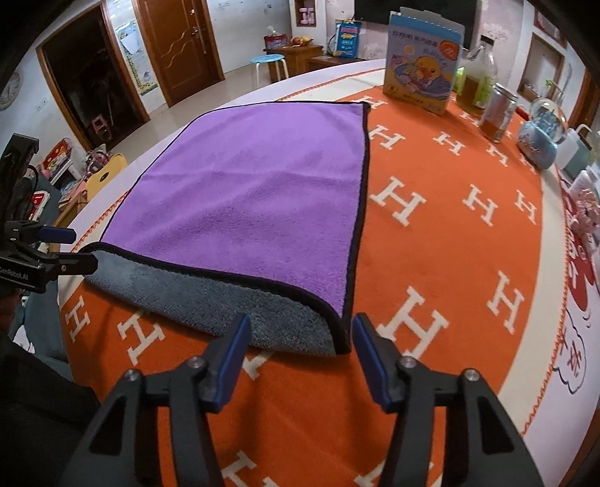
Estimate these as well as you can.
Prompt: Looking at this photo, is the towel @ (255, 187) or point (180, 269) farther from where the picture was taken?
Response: the towel @ (255, 187)

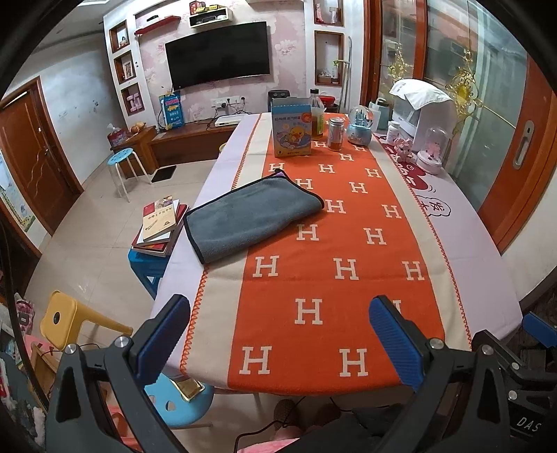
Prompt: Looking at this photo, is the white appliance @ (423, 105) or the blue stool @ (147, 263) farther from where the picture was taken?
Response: the blue stool

